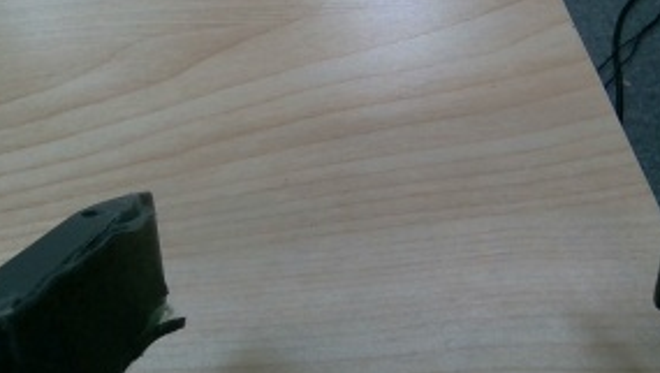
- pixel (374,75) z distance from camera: 154 millimeters
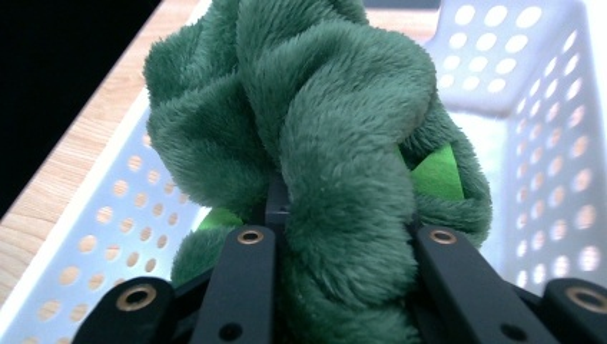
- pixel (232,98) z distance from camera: 94 millimeters
